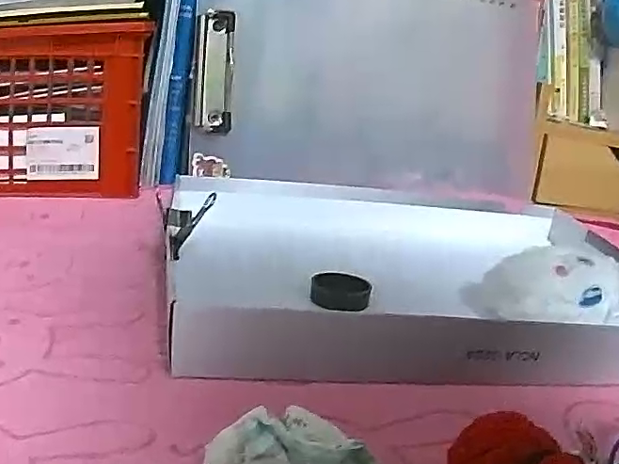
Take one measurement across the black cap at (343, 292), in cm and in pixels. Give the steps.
Real size ≈ 3.4 cm
Edges: (309, 292), (372, 292)
Size in the image = 372 - 309 = 63 px
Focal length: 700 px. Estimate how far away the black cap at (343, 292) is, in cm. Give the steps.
Distance from the camera = focal length * real size / size in the image = 700 * 3.4 / 63 = 37.8 cm
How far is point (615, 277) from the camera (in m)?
0.366
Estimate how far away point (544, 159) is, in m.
0.634
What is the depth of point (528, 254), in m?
0.373
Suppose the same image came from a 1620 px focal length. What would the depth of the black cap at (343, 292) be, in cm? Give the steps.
Distance from the camera = focal length * real size / size in the image = 1620 * 3.4 / 63 = 87.4 cm
